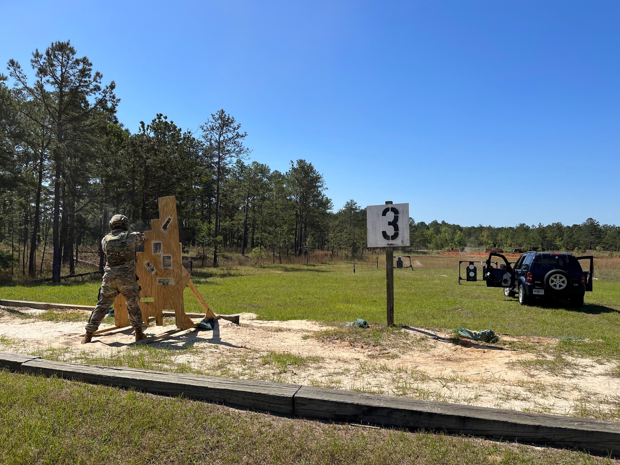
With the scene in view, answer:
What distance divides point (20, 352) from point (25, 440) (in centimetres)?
327

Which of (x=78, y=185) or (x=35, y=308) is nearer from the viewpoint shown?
(x=35, y=308)

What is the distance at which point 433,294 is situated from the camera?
14.9 metres

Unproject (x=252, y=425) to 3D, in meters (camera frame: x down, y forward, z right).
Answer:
(1.61, 3.04, -0.48)

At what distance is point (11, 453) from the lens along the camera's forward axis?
2594mm

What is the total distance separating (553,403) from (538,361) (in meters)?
1.84

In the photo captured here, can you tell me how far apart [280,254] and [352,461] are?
40.4 meters

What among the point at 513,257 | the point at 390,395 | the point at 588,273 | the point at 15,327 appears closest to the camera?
the point at 390,395

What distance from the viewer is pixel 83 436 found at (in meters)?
2.82

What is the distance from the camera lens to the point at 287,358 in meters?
5.18

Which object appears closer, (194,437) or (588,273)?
(194,437)

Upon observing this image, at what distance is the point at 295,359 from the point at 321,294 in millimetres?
9012

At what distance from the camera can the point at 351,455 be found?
2605 millimetres

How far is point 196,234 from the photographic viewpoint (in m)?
32.3

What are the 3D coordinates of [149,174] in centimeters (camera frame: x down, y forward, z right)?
(-371, 2320, -1016)

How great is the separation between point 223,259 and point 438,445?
36.5m

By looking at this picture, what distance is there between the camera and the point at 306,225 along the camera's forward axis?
50125mm

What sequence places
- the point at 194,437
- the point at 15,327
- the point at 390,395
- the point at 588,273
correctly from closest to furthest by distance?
the point at 194,437 < the point at 390,395 < the point at 15,327 < the point at 588,273

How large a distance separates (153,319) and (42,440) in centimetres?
500

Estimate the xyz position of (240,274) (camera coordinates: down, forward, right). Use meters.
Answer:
(2.87, 25.20, -4.80)

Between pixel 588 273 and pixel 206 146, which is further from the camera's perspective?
pixel 206 146

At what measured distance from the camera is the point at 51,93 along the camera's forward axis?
2070cm

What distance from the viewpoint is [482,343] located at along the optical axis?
645 centimetres
